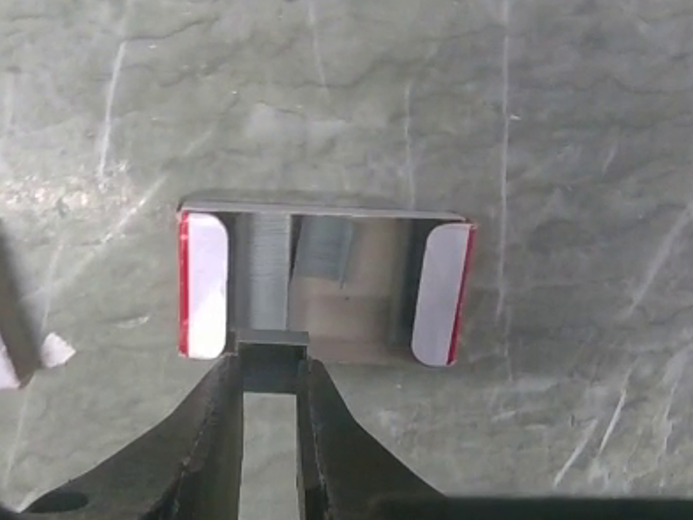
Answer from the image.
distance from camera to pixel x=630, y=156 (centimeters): 17.2
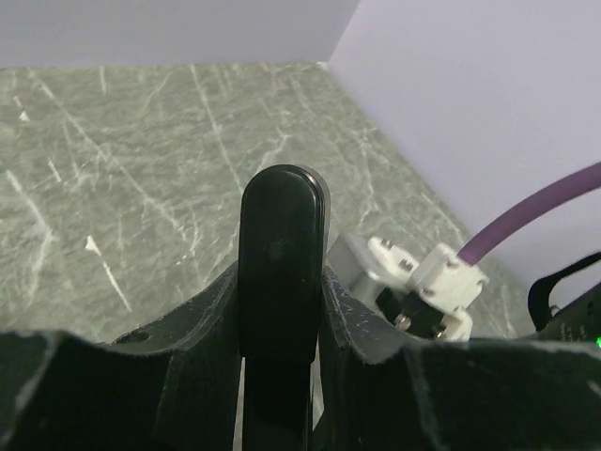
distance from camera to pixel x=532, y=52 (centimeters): 58.4
